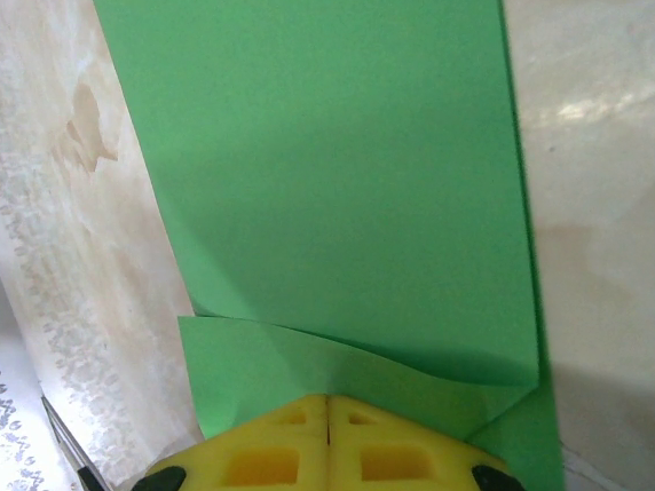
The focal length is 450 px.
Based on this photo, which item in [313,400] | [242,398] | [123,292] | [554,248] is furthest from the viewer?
[123,292]

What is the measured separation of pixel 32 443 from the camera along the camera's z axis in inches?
25.21

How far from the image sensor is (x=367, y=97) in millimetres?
64

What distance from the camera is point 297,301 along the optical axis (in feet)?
0.301

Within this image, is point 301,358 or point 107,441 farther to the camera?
point 107,441

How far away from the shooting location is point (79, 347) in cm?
29.8

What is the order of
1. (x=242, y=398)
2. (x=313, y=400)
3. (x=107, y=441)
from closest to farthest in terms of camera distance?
(x=313, y=400) → (x=242, y=398) → (x=107, y=441)

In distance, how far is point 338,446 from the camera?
6.9 centimetres

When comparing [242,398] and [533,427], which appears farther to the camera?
[242,398]

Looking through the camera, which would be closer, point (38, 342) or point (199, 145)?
point (199, 145)

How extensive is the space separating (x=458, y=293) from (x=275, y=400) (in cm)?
6.3

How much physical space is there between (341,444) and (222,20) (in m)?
0.076

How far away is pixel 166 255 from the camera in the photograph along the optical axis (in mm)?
136

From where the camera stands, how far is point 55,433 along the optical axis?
2.110ft

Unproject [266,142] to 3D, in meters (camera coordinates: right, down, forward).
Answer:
(-0.011, -0.019, 0.083)

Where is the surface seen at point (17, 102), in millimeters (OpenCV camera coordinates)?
(-153, -71, 219)

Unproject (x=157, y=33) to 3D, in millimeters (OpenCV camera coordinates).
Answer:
(-38, -48, 100)

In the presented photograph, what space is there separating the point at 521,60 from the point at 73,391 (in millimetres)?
448

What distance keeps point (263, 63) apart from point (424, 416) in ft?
0.215

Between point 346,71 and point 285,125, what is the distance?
0.017 meters

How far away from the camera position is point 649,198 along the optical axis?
4.3 cm

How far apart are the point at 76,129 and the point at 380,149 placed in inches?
5.65

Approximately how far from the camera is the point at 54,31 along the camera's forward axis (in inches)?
5.86
